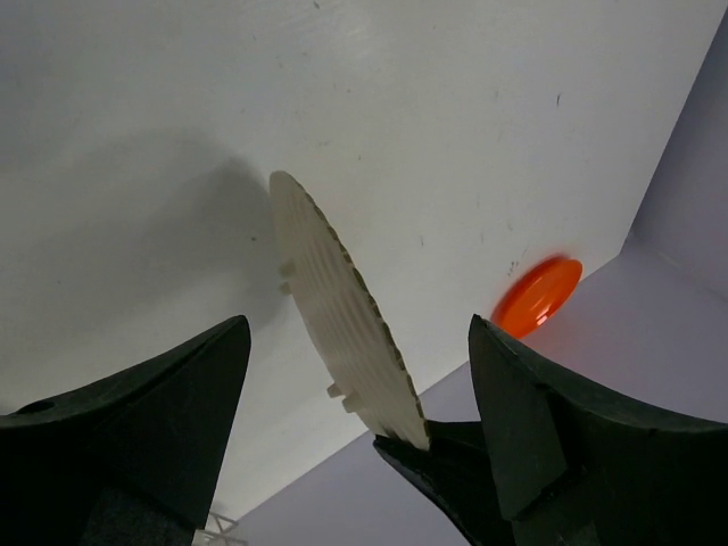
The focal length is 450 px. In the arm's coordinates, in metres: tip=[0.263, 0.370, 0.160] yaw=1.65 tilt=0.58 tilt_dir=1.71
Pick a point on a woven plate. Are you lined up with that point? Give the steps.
Woven plate: pixel (340, 313)
Going straight down, the gripper lands at: (276, 217)
Offset right in the image: about 0.006 m
Offset up in the image: about -0.025 m
Image right, in the arm's axes = (cos(yaw), sin(yaw)) = (cos(1.65), sin(1.65)) = (-0.079, 0.997)
Image up, in the arm's axes = (-sin(yaw), cos(yaw)) = (-0.997, -0.079)
Move = offset right * image right + offset up * image up = 0.006 * (-0.079, 0.997) + (-0.025) * (-0.997, -0.079) = (0.024, 0.008) m
Target = tip + move = (0.263, 0.370) + (0.024, 0.008) = (0.287, 0.378) m
Distance to move = sqrt(0.024^2 + 0.008^2) = 0.025 m
Lined up (within 0.02 m)? 0.025 >= 0.02, so no
